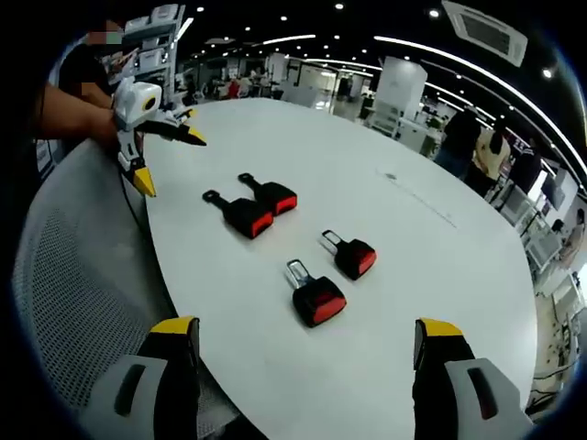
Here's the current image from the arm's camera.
- How far back from the lens is the point at (x=247, y=89)? Measure in centimeters.
- ~422.4 centimeters.
- the point at (x=390, y=112) vs the point at (x=361, y=279), which is further away
- The point at (x=390, y=112).
- How far off is the point at (x=206, y=296) from whoever took this picture? Measure in centimeters.
- ~21.3 centimeters.
- Depth of the point at (x=219, y=150) minus depth of the point at (x=236, y=327)? Measure in centimeters.
- ~33.5 centimeters.
- Estimate the distance that separates the point at (x=206, y=296) and the point at (x=236, y=327). Measure in centimeters.
- ~5.6 centimeters.
